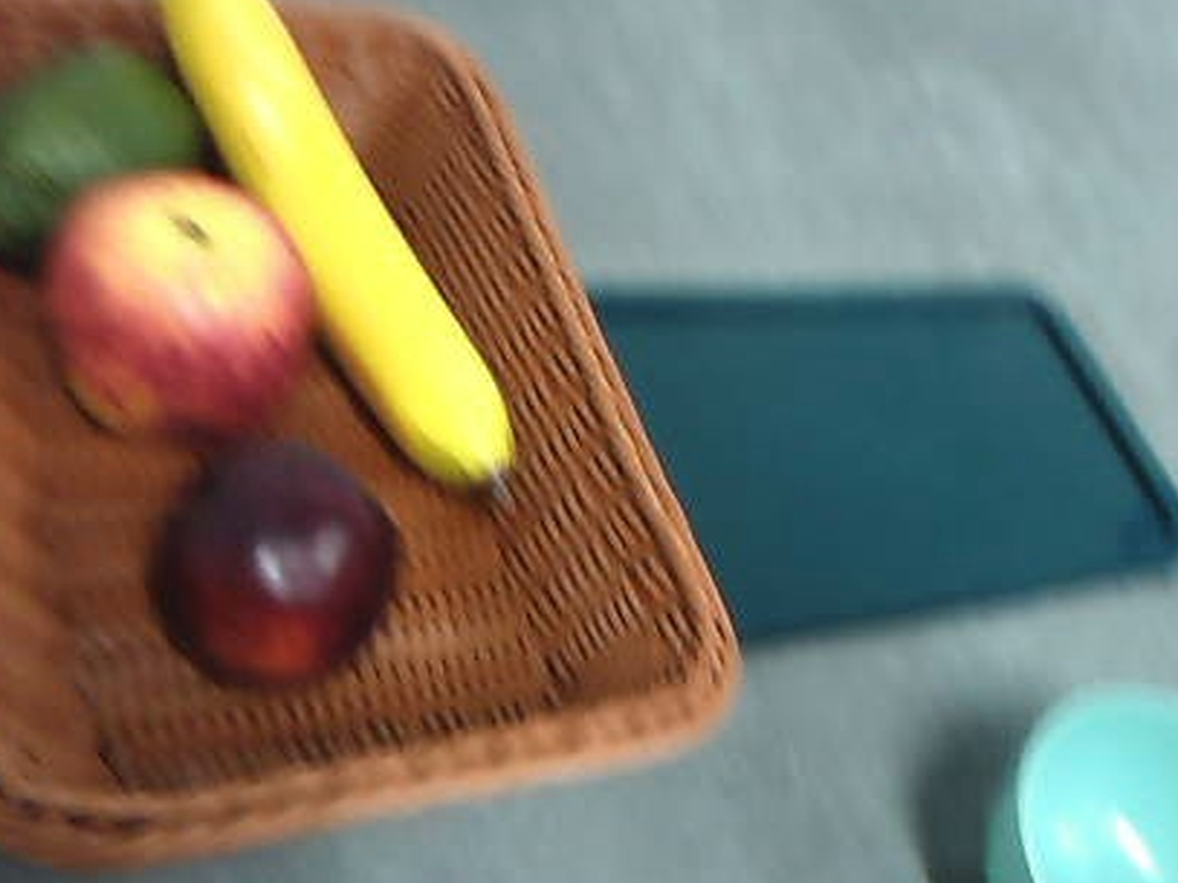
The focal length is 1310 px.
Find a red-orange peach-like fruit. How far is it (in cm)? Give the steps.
Location: (183, 293)
Edges: (172, 171), (183, 426)
Span in pixels = √((183 - 172)² + (426 - 171)²) = 255 px
Real span ≈ 7.0 cm
Depth = focal length × real span / span in pixels = 1310 × 7.0 / 255 = 36.0 cm
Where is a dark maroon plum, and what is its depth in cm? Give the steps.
Location: (276, 560)
Edges: (200, 666), (346, 472)
Span in pixels = √((346 - 200)² + (666 - 472)²) = 243 px
Real span ≈ 6.3 cm
Depth = focal length × real span / span in pixels = 1310 × 6.3 / 243 = 34.0 cm
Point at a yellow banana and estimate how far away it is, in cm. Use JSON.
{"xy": [328, 212], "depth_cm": 40.7}
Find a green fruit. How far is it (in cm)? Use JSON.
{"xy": [73, 143], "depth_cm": 37.9}
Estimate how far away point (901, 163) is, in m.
0.649
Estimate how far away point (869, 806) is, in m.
0.441
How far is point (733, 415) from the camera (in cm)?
51.0
